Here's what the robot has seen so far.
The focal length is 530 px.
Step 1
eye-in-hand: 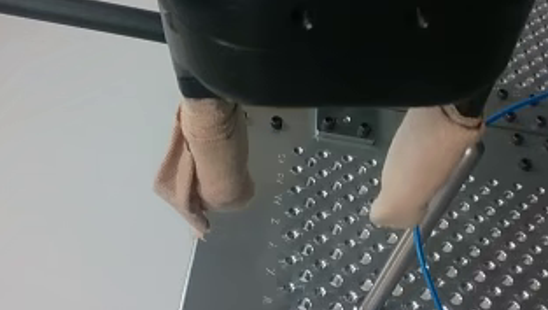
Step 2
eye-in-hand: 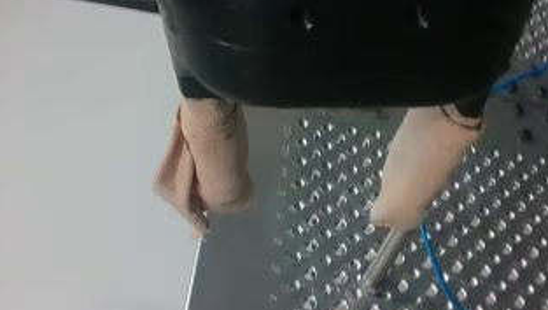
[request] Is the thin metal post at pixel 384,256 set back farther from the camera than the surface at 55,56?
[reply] Nope.
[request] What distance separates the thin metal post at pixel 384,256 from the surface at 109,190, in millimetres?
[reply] ~188 mm.
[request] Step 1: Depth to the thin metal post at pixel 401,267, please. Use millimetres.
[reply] ~280 mm.
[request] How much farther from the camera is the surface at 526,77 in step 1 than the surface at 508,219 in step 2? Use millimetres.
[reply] 140 mm.
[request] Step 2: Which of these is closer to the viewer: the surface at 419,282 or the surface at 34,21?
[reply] The surface at 419,282.
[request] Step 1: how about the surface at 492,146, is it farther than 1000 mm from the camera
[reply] Nope.
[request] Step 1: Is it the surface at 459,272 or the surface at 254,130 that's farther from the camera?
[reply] The surface at 254,130.
